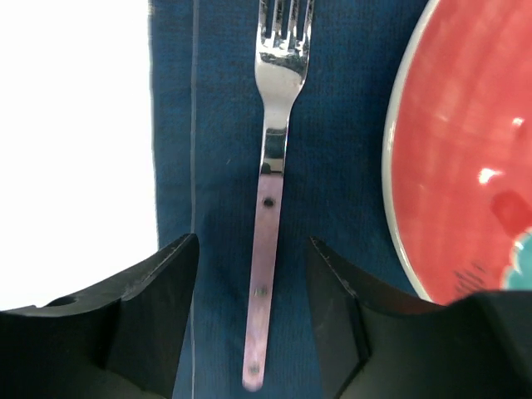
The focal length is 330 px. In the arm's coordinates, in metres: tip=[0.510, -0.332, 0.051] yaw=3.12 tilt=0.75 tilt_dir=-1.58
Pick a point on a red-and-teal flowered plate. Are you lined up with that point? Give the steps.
Red-and-teal flowered plate: pixel (465, 166)
Spot straight below the gripper: (252, 234)
Error right in the picture: about 0.093 m
Error up in the picture: about 0.035 m
Picture right, in the arm's axes = (cos(yaw), sin(yaw)) = (cos(3.12), sin(3.12)) = (-1.000, 0.022)
Picture up, in the arm's axes = (-sin(yaw), cos(yaw)) = (-0.022, -1.000)
Move = error right * picture right + error up * picture up = 0.093 * (-1.000, 0.022) + 0.035 * (-0.022, -1.000) = (-0.094, -0.033) m
Target = tip + move = (0.510, -0.332) + (-0.094, -0.033) = (0.416, -0.365) m
Distance to move = sqrt((-0.094)^2 + (-0.033)^2) = 0.100 m
Lined up (within 0.02 m)? 0.100 >= 0.02, so no
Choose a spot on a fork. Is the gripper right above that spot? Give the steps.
Fork: pixel (278, 150)
Spot straight below the gripper: (252, 234)
Error right in the picture: about 0.013 m
Error up in the picture: about 0.041 m
Picture right, in the arm's axes = (cos(yaw), sin(yaw)) = (cos(3.12), sin(3.12)) = (-1.000, 0.022)
Picture up, in the arm's axes = (-sin(yaw), cos(yaw)) = (-0.022, -1.000)
Move = error right * picture right + error up * picture up = 0.013 * (-1.000, 0.022) + 0.041 * (-0.022, -1.000) = (-0.014, -0.041) m
Target = tip + move = (0.510, -0.332) + (-0.014, -0.041) = (0.496, -0.373) m
Distance to move = sqrt((-0.014)^2 + (-0.041)^2) = 0.043 m
Lined up (within 0.02 m)? 0.043 >= 0.02, so no
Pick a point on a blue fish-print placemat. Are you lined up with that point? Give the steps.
Blue fish-print placemat: pixel (216, 125)
Spot straight below the gripper: (252, 234)
Error right in the picture: about -0.016 m
Error up in the picture: about 0.053 m
Picture right, in the arm's axes = (cos(yaw), sin(yaw)) = (cos(3.12), sin(3.12)) = (-1.000, 0.022)
Picture up, in the arm's axes = (-sin(yaw), cos(yaw)) = (-0.022, -1.000)
Move = error right * picture right + error up * picture up = -0.016 * (-1.000, 0.022) + 0.053 * (-0.022, -1.000) = (0.015, -0.053) m
Target = tip + move = (0.510, -0.332) + (0.015, -0.053) = (0.525, -0.385) m
Distance to move = sqrt(0.015^2 + (-0.053)^2) = 0.055 m
Lined up (within 0.02 m)? 0.055 >= 0.02, so no
